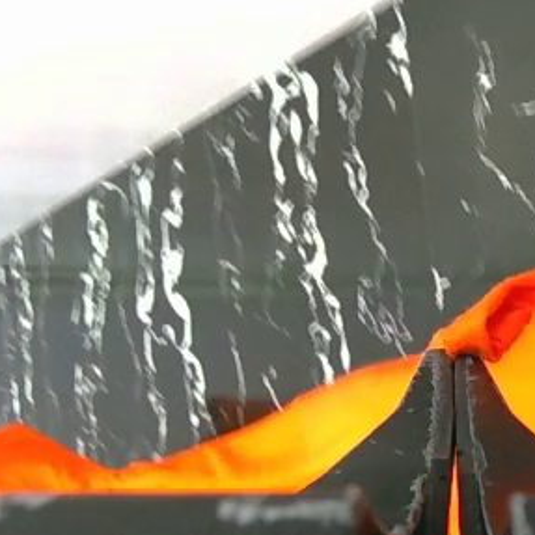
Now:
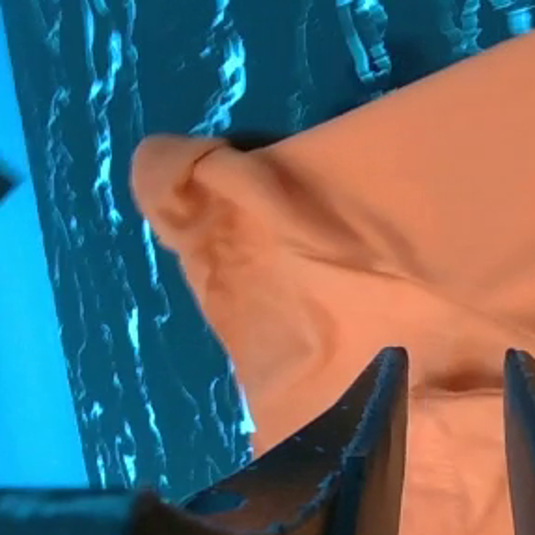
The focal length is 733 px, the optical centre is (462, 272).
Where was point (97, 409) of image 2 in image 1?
out of view
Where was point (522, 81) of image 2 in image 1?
out of view
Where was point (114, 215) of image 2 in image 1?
out of view
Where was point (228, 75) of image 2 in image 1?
out of view
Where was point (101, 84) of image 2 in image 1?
out of view
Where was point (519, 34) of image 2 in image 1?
out of view
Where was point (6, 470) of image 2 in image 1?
out of view
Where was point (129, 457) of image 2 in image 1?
out of view
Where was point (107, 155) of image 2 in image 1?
out of view
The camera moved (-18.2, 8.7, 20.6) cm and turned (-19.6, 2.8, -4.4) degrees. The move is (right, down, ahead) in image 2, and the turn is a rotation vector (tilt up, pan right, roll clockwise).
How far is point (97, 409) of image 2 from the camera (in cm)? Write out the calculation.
Same point in image 1: out of view, so can't triangulate
Depth ≈ 49.9 cm
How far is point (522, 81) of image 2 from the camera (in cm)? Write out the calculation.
Same point in image 1: out of view, so can't triangulate
Depth ≈ 23.0 cm
